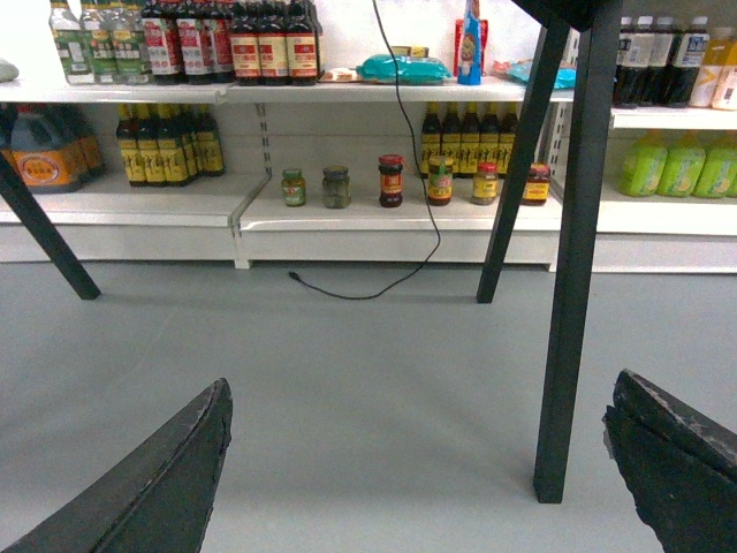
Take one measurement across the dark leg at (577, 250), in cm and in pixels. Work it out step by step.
Actual size: about 4.3 cm
Endpoints: (558, 248), (592, 252)
Size in pixels = sqrt((592 - 558)^2 + (252 - 248)^2) = 34 px
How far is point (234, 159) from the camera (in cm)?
156.2
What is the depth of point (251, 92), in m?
1.104
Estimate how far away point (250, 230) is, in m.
1.256
